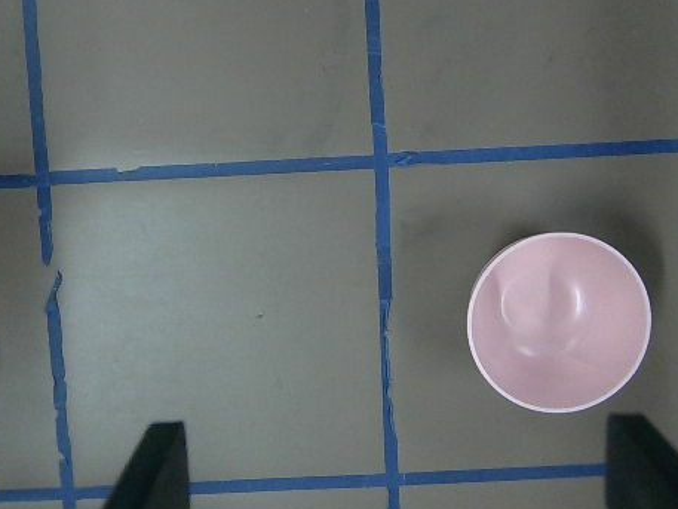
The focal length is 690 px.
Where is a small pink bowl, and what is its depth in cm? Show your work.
Location: (561, 310)
Opposite edges: (468, 322), (650, 322)
Size in pixels = 650 - 468 = 182 px
True size: about 12.1 cm
Distance from the camera = focal length * true size / size in pixels = 690 * 12.1 / 182 = 45.9 cm
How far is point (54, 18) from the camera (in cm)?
48.7
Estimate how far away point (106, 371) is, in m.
0.51
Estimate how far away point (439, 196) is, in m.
0.50
